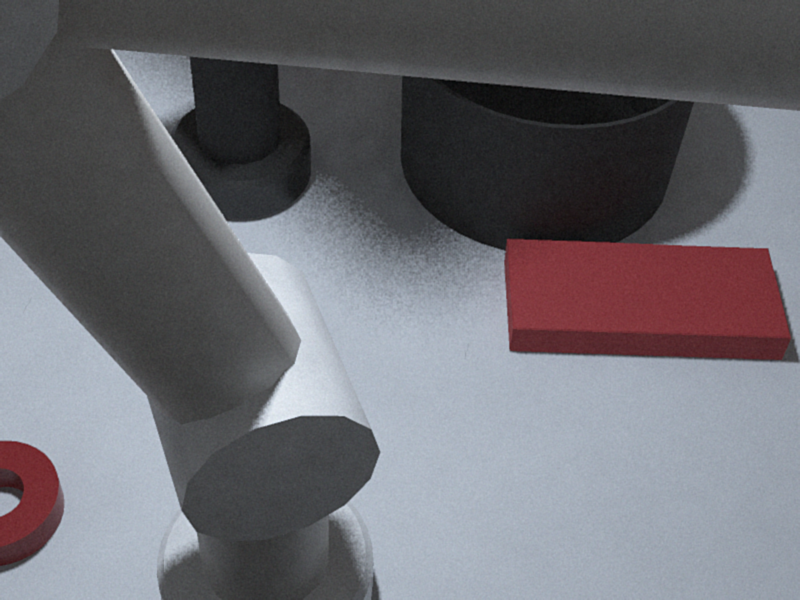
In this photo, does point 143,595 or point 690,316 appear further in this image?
point 690,316

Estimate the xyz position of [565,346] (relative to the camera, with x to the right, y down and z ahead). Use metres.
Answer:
(0.103, 0.029, 0.779)

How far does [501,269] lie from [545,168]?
0.276 feet

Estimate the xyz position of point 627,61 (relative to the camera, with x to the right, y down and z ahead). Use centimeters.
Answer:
(7.1, -7.4, 38.8)

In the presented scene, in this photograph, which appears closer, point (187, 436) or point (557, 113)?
point (187, 436)

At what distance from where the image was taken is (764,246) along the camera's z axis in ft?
2.798

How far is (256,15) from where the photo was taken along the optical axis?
34.2 centimetres

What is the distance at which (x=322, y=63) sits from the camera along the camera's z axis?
37.1cm

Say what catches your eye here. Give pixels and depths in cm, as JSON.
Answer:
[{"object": "box", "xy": [643, 300], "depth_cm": 78.5}]

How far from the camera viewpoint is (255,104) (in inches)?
31.60

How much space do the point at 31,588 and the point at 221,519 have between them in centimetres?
20.0

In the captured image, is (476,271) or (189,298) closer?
(189,298)

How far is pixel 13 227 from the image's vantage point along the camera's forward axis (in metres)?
0.392

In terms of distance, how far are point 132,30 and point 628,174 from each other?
50.7cm

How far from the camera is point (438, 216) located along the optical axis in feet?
2.804

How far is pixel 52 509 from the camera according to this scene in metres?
0.675

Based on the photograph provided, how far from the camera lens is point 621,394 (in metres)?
0.764

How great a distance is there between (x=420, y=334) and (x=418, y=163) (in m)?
0.127
